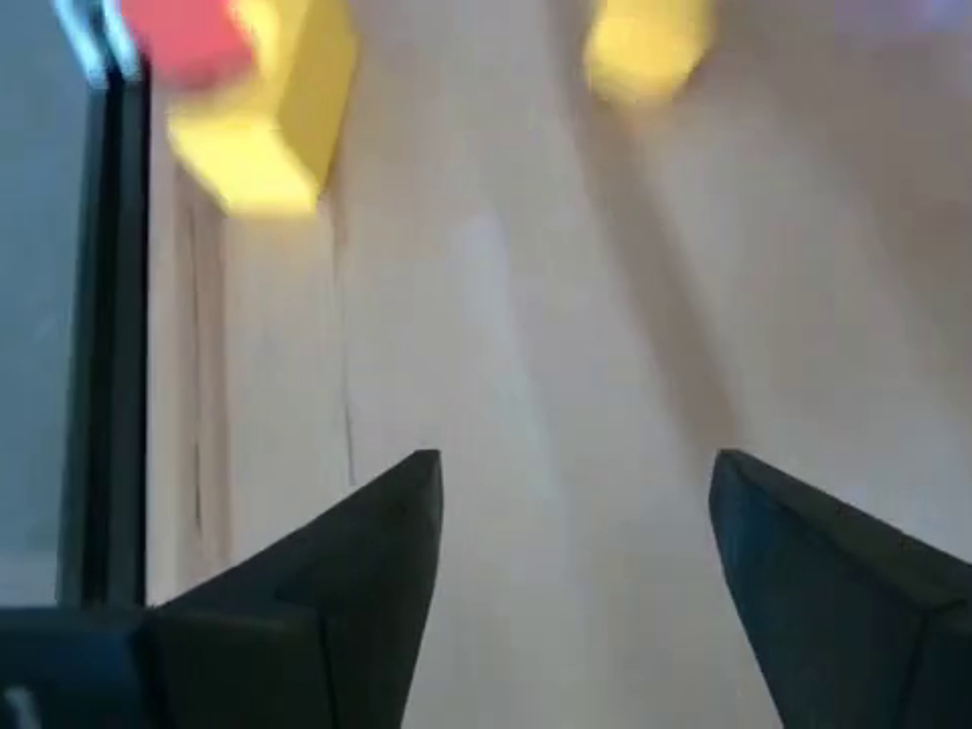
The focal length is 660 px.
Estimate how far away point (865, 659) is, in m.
0.066
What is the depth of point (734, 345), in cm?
14.3
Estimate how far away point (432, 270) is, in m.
0.162
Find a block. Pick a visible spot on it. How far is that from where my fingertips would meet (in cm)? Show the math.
Where the fingertips would meet: pixel (581, 479), depth ≈ 10.9 cm
Block: pixel (653, 33), depth ≈ 17.0 cm
Ahead = object depth − fingertip depth = 17.0 − 10.9 = 6.1 cm
Right of the fingertips ≈ 2.5 cm
Down from the fingertips ≈ -10.6 cm
Total distance = √(ahead² + right² + down²) = √(6.1² + 2.5² + (-10.6)²) = 12.5 cm
